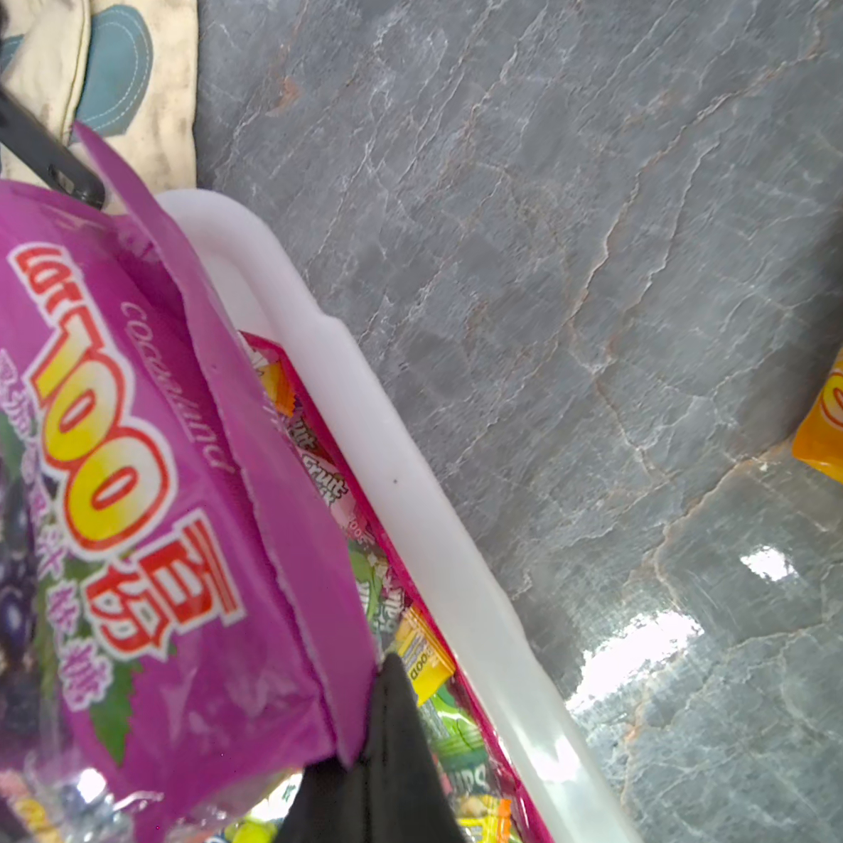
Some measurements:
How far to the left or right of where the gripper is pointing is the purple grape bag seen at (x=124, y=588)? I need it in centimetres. 3.5 cm to the left.
